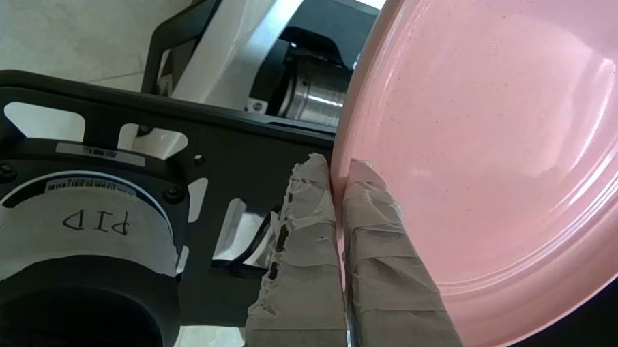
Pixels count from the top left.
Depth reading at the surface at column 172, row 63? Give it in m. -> About 0.614 m.
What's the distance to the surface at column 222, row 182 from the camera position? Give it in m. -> About 0.253 m.
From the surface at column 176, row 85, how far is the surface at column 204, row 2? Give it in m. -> About 0.117 m.
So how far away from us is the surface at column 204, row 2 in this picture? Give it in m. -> About 0.568 m.
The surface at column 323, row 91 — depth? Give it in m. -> About 0.702 m.
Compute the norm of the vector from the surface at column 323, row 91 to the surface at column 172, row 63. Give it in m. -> About 0.228 m.
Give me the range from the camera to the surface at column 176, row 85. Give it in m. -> About 0.615 m.
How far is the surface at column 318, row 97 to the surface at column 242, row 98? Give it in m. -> About 0.132 m.
